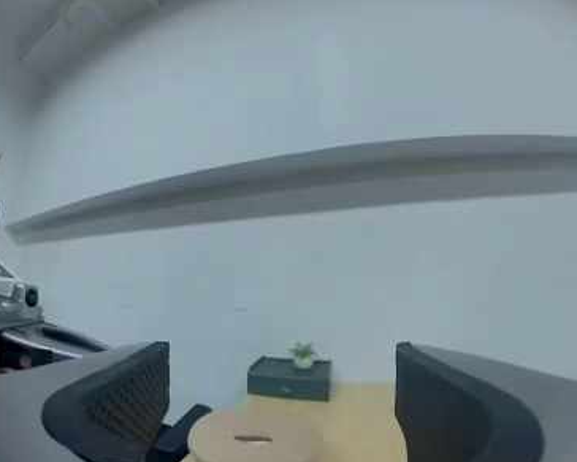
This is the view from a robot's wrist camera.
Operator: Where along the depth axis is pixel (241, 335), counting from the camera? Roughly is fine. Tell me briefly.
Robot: 83 centimetres from the camera.
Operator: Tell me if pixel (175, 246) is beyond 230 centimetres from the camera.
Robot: No
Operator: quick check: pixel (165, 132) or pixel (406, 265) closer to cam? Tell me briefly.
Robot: Going with pixel (406, 265).
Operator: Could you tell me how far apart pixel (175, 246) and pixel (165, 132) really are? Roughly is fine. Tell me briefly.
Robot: Roughly 48 centimetres.
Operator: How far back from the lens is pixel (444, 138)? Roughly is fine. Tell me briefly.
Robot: Approximately 65 centimetres.
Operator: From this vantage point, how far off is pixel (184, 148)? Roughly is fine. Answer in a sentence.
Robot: Its depth is about 85 centimetres.
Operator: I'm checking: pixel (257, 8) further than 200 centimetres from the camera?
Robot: No
